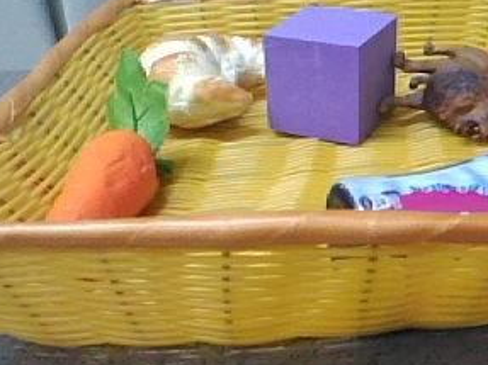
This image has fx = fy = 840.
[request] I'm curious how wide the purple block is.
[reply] 3.0 in
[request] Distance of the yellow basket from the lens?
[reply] 10.0 in
